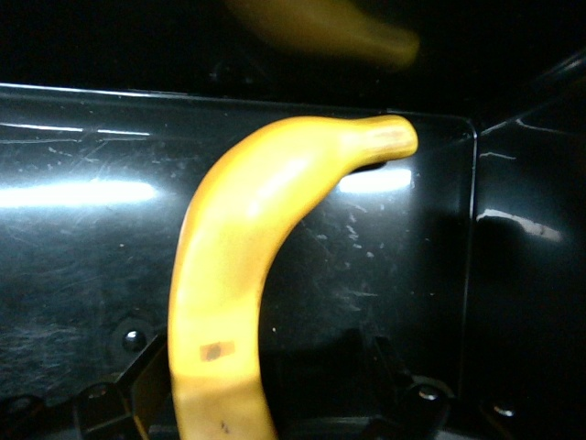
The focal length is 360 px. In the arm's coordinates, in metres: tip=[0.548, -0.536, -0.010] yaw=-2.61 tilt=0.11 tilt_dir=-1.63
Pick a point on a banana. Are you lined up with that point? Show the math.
Banana: at (271, 179)
Where the gripper would land: (273, 358)
Offset right in the image ≈ 0.001 m
Offset up in the image ≈ 0.078 m
Image right, in the arm's axes = (cos(yaw), sin(yaw)) = (cos(-2.61), sin(-2.61)) = (-0.862, -0.507)
Image up, in the arm's axes = (-sin(yaw), cos(yaw)) = (0.507, -0.862)
Move = offset right * image right + offset up * image up = 0.001 * (-0.862, -0.507) + 0.078 * (0.507, -0.862) = (0.039, -0.068) m
New position = tip + move = (0.548, -0.536) + (0.039, -0.068) = (0.587, -0.604) m
Length of the move = sqrt(0.039^2 + (-0.068)^2) = 0.078 m
Lined up (within 0.02 m)? 0.078 >= 0.02, so no
